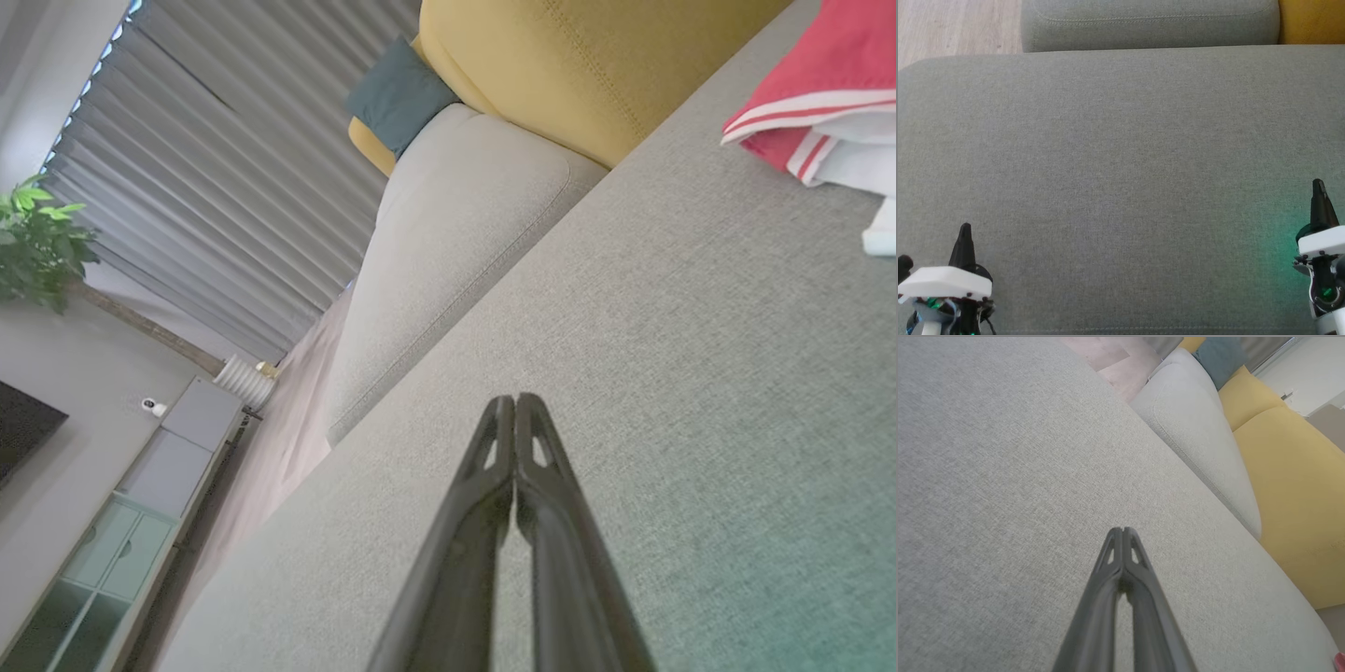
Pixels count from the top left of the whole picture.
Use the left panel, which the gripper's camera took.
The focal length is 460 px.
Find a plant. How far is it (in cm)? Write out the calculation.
Position in the image: (15, 241)
Edge pixels: (7, 193), (31, 303)
Apparent size = √((31 - 7)² + (303 - 193)²) = 113 px
True size ≈ 65.7 cm
Depth = focal length · true size / apparent size = 460 · 65.7 / 113 = 267.5 cm
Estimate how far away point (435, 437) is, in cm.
29.3
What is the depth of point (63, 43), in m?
2.717
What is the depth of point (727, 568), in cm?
13.3
